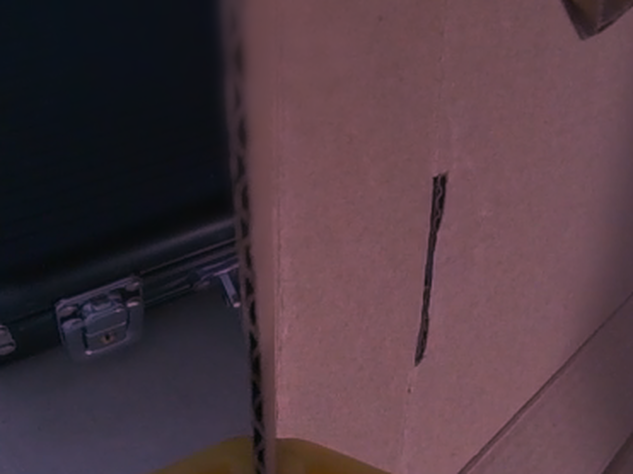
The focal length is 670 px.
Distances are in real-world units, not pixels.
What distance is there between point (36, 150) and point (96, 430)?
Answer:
95 millimeters
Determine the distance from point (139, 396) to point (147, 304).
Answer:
35 millimeters
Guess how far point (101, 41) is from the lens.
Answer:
214 millimeters
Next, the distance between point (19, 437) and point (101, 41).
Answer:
133 millimeters
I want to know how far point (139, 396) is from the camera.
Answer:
228 millimeters
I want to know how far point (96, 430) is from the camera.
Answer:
219 millimeters
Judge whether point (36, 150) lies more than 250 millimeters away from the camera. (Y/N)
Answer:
N
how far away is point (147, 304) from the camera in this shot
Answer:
217 millimeters
